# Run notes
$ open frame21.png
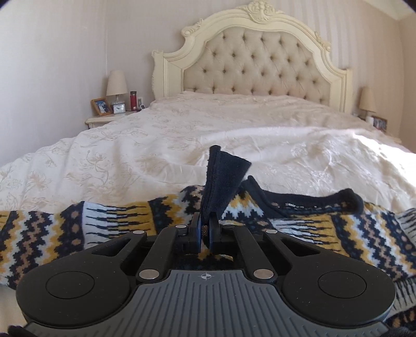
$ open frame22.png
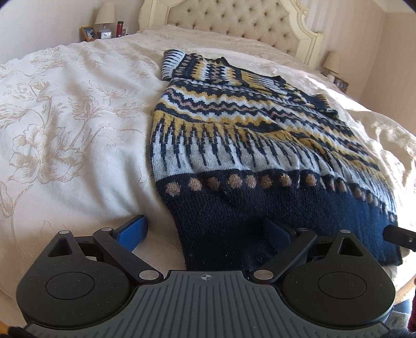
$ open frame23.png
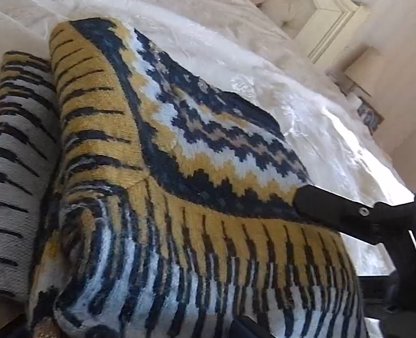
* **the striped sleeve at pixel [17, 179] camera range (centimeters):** 13.1
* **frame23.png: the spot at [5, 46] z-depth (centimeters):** 20.0
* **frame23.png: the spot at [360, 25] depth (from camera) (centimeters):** 186.8
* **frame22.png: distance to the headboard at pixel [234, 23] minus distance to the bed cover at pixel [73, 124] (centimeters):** 125.7
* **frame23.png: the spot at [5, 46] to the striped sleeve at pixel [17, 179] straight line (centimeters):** 11.6
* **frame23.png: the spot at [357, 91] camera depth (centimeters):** 209.5
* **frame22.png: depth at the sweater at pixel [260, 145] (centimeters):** 17.5
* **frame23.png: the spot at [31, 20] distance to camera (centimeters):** 26.8
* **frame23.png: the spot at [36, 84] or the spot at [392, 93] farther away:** spot at [392, 93]
